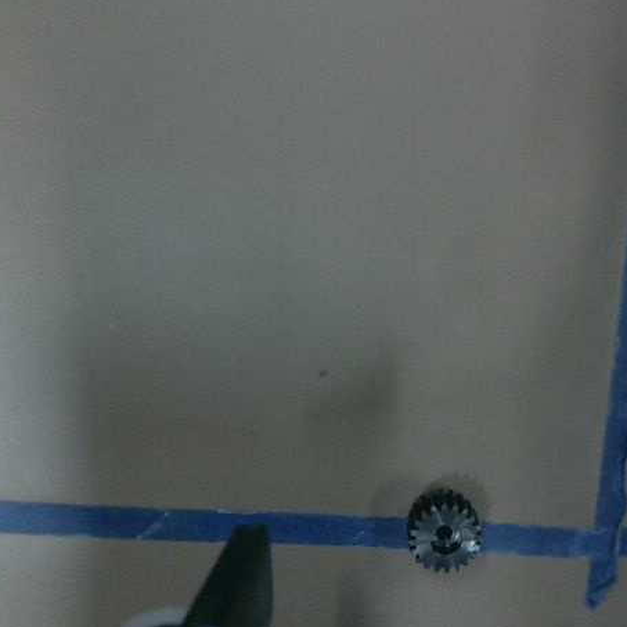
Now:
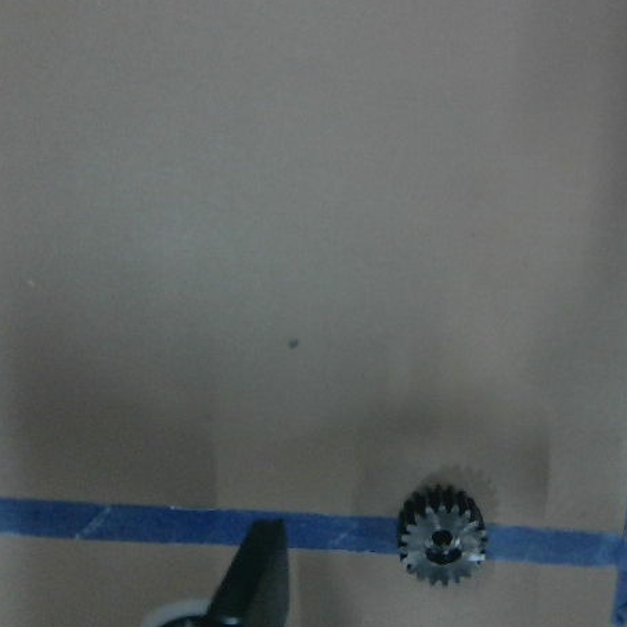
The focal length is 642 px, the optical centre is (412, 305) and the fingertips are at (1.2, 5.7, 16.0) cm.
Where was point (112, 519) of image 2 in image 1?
[169, 522]
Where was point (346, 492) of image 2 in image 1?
[365, 496]
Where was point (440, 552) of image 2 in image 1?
[443, 544]
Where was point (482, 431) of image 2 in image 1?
[476, 444]
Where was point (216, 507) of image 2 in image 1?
[257, 510]
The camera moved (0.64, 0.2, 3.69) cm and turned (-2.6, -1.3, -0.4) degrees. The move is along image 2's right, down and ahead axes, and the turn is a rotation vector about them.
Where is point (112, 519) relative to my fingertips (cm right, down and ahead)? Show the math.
In image 1: (169, 522)
Lens distortion: small
Without the rotation = (169, 522) rotated by (2.6, 1.3, 0.4) degrees = (187, 487)
Parallax in x = 187 - 112 = 75 px
Pixels from centre = 187 - 412 = -225 px
Depth = (focal length * move right - pixels from centre * move ahead) / parallax = (642 * 0.64 - (-225) * 3.69) / 75 = (410.88 - (-830.25)) / 75 = 1241.13 / 75 = 16.5 cm
Right of the camera = (x - centre x) * depth / focal length = (112 - 412) * 16.5 / 642 = -7.7 cm
Down from the camera = (y - centre y) * depth / focal length = (519 - 305) * 16.5 / 642 = 5.5 cm
From the fingertips = (right, down, depth) - fingertips = (-7.7, 5.5, 16.5) - (1.2, 5.7, 16.0) = (-8.9, -0.2, 0.5) cm
Would closing now pinch that exact spot? no
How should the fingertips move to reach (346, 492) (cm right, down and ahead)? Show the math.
In image 1: (365, 496)
Lens distortion: small
Without the rotation = (365, 496) rotated by (2.6, 1.3, 0.4) degrees = (379, 464)
Parallax in x = 379 - 346 = 33 px
Pixels from centre = 379 - 412 = -33 px
Depth = (focal length * move right - pixels from centre * move ahead) / parallax = (642 * 0.64 - (-33) * 3.69) / 33 = (410.88 - (-121.77)) / 33 = 532.65 / 33 = 16.1 cm
Right of the camera = (x - centre x) * depth / focal length = (346 - 412) * 16.1 / 642 = -1.7 cm
Down from the camera = (y - centre y) * depth / focal length = (492 - 305) * 16.1 / 642 = 4.7 cm
From the fingertips = (right, down, depth) - fingertips = (-1.7, 4.7, 16.1) - (1.2, 5.7, 16.0) = (-2.9, -1.0, 0.1) cm
Would closing now pinch that exact spot? maybe
